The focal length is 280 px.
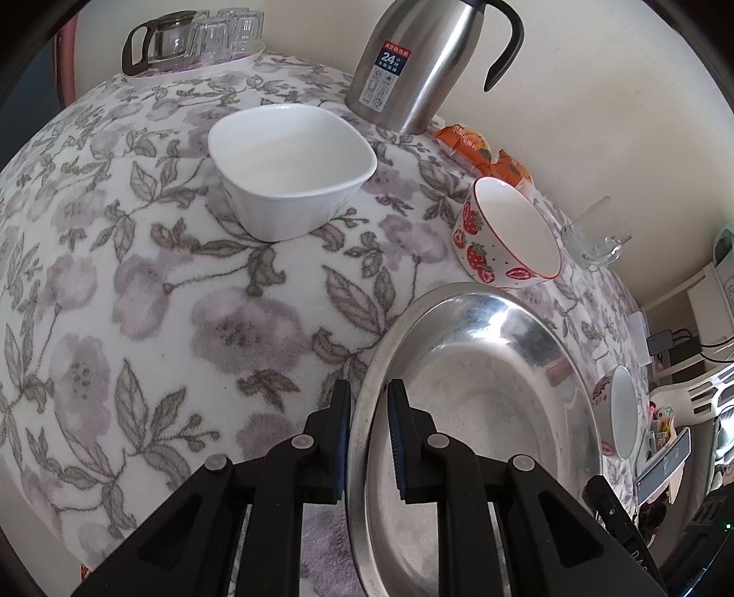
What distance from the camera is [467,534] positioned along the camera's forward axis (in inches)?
1.77

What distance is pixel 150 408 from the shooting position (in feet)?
0.405

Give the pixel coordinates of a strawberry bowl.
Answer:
[504,234]

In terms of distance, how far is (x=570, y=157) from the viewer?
35.6cm

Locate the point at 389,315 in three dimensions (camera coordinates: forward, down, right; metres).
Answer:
(0.202, 0.000, 0.017)

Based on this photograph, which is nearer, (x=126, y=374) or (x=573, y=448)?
(x=126, y=374)

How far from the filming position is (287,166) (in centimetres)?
21.9

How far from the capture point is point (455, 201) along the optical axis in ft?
0.901

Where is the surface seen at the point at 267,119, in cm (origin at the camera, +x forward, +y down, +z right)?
(17.1, -15.3, -7.6)

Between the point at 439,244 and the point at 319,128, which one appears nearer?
the point at 319,128

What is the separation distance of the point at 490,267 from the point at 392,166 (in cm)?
14.3

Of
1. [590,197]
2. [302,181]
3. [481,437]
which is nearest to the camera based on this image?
[481,437]

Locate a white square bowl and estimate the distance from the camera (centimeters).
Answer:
[293,169], 22.0 centimeters

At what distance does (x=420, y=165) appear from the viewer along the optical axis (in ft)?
0.895

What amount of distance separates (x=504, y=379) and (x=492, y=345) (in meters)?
0.028

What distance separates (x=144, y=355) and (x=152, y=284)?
0.049 metres

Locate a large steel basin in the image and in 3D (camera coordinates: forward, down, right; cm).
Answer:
[486,404], at (17.4, 6.1, 8.2)

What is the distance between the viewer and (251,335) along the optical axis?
0.535 feet

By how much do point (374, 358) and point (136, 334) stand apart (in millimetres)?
150

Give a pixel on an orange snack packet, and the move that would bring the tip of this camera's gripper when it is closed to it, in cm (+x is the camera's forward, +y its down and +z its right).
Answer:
[482, 152], offset (17.5, -25.1, 15.5)

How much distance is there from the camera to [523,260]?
0.847ft

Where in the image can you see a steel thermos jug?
(413, 60)
